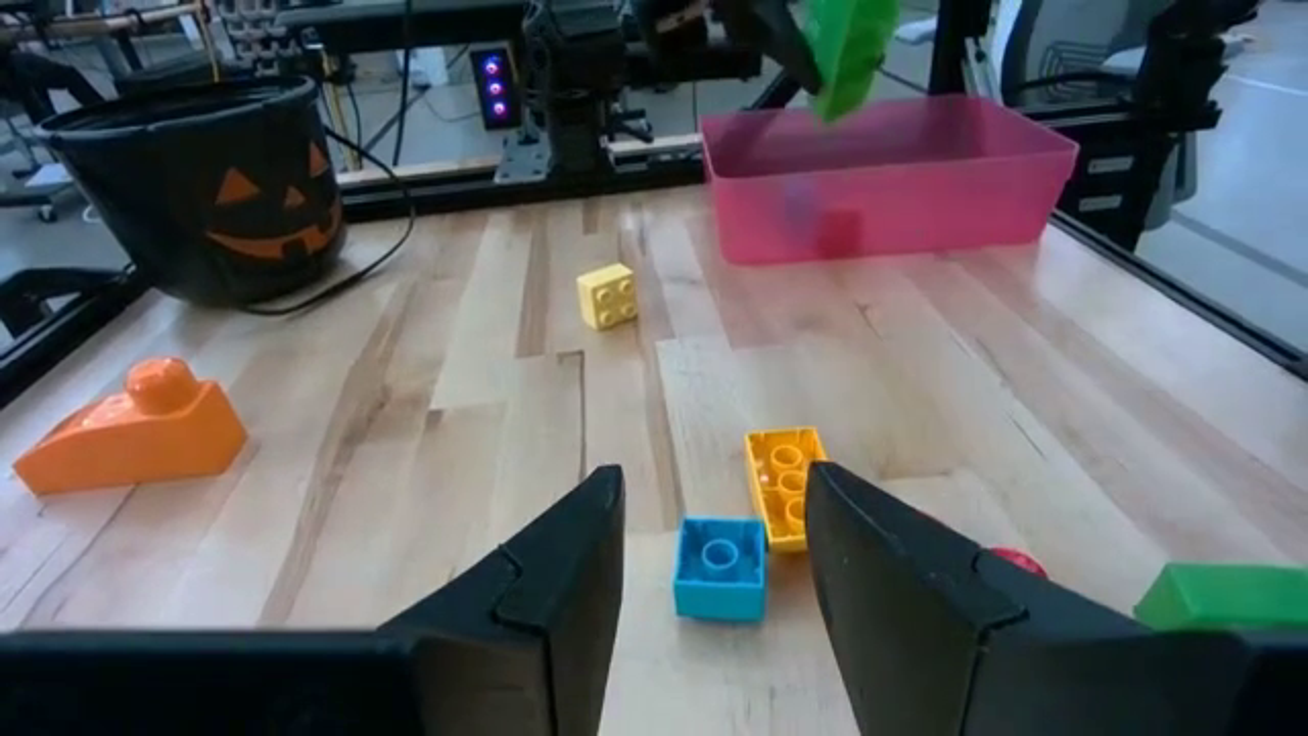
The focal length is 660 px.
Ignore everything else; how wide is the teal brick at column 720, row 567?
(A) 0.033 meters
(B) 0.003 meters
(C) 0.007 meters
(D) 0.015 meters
A
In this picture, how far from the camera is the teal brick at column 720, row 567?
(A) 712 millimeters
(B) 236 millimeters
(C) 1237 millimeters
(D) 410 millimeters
B
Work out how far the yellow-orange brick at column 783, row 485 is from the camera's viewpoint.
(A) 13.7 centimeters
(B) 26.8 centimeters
B
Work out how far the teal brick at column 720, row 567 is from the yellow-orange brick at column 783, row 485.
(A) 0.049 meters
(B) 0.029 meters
A
